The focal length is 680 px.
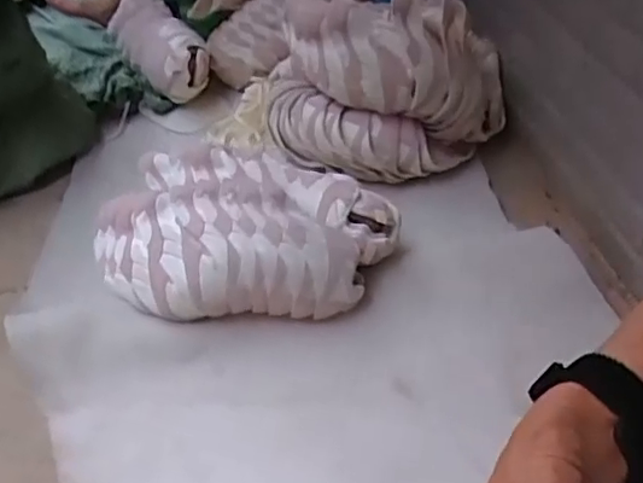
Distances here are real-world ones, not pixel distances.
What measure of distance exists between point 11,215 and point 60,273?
29.9cm

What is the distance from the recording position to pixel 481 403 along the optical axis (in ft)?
2.964

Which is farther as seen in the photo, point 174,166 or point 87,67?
point 87,67

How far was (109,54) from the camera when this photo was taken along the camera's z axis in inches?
68.00

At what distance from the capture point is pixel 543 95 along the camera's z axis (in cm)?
117.1

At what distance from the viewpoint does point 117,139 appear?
147.1cm

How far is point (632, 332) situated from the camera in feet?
0.955

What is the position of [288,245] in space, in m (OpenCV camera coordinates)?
(-0.044, 0.006, 0.919)

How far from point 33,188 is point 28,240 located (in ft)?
0.367

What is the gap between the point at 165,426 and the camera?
85.7 centimetres

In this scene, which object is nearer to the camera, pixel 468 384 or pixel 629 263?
pixel 468 384

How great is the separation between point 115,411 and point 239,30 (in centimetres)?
93.0

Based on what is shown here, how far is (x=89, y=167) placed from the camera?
142.6cm

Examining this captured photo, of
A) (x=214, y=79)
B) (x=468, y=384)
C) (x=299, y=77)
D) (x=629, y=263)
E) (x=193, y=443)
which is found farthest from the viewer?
(x=214, y=79)

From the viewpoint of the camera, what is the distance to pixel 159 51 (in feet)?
4.959

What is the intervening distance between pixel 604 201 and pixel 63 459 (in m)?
0.872

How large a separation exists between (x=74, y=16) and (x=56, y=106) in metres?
0.675

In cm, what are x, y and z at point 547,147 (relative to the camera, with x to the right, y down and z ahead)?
(41.2, -17.0, 121.9)

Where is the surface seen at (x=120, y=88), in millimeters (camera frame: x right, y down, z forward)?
(-450, -342, 1528)

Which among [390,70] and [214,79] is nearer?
[390,70]

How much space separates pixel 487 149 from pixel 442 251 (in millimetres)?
307

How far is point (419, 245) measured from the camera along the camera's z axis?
1.108 metres

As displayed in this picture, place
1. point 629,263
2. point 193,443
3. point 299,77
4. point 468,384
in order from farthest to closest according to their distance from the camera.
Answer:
1. point 299,77
2. point 629,263
3. point 468,384
4. point 193,443
